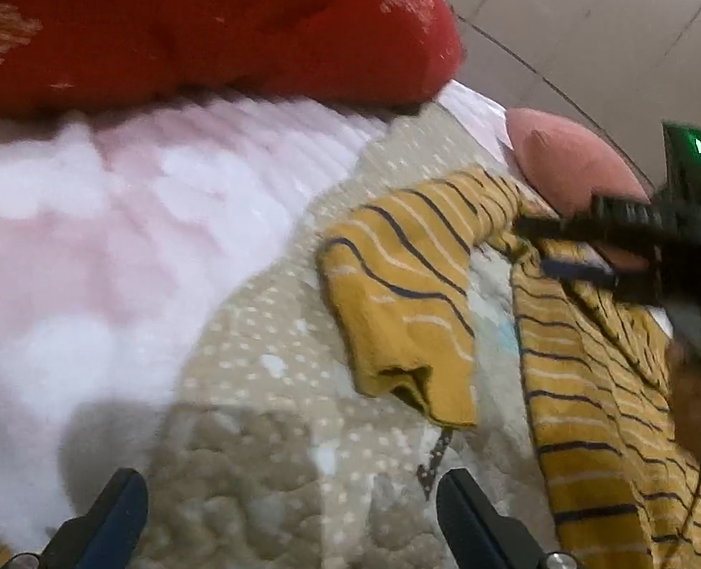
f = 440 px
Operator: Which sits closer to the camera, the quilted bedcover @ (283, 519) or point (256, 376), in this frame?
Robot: the quilted bedcover @ (283, 519)
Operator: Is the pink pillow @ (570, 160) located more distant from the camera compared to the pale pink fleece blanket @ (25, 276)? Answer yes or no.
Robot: yes
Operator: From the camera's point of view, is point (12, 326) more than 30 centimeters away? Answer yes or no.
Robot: no
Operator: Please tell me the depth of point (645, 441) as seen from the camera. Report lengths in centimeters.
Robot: It's 31.8 centimeters away.
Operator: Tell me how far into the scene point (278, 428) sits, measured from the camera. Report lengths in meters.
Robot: 0.151 meters or so.
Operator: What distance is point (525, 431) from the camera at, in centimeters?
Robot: That's 23.6 centimeters.
